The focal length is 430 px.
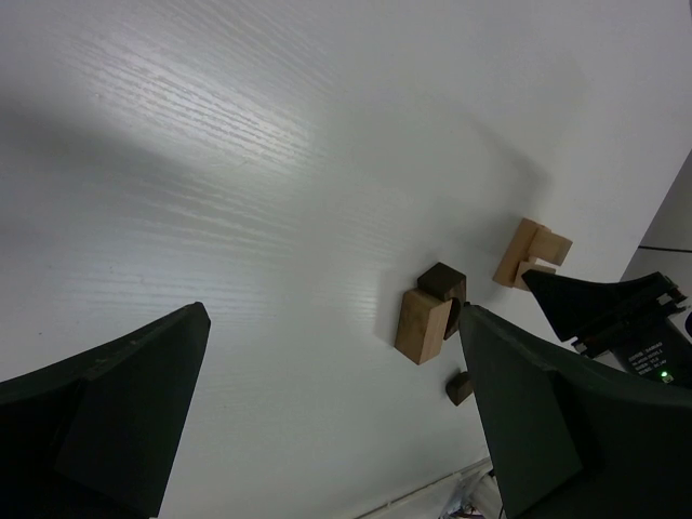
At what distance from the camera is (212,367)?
256mm

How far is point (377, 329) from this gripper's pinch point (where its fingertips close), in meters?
0.209

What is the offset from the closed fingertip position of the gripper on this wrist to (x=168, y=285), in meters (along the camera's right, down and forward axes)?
(-0.086, -0.005, 0.067)

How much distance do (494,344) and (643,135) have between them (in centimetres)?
63.4

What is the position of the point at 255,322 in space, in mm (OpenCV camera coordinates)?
(-59, 39, 264)

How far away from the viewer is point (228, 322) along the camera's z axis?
0.820ft

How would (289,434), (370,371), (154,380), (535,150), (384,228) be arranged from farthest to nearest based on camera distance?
(535,150), (370,371), (289,434), (384,228), (154,380)

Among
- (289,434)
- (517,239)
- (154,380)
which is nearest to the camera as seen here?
(154,380)

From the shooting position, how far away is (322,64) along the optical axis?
8.72 inches

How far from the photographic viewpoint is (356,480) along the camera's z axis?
17.24 inches

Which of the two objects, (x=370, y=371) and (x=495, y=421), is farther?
(x=370, y=371)

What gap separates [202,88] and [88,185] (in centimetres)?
6.4

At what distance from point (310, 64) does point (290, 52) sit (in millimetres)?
13

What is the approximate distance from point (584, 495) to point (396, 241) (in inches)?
10.02

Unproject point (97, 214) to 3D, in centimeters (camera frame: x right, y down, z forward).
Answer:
(-10.9, -2.0, 18.1)

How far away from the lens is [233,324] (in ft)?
0.830

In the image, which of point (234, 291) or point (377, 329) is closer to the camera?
point (234, 291)

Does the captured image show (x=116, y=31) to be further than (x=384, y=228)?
No

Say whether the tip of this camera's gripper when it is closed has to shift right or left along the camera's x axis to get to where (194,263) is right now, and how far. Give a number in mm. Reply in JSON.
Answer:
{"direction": "left", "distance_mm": 75}

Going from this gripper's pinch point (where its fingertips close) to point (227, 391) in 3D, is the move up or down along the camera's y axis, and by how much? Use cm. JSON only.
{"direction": "down", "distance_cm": 6.6}

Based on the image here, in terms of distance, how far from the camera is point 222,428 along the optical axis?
0.282 metres

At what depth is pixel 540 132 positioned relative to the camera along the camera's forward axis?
39.6 cm

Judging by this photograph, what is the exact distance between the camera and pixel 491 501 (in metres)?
0.684

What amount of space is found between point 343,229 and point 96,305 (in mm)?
147

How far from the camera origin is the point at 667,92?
0.578 metres

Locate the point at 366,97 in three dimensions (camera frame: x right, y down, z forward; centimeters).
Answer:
(0.9, -9.5, 24.9)
